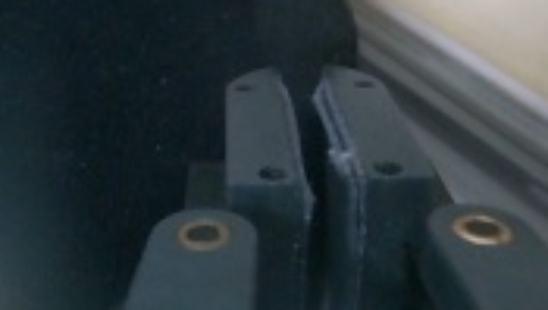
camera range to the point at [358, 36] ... 12.3 cm
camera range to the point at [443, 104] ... 12.4 cm
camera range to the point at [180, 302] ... 6.1 cm
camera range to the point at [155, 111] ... 11.5 cm
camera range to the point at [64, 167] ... 10.9 cm
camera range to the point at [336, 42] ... 12.0 cm
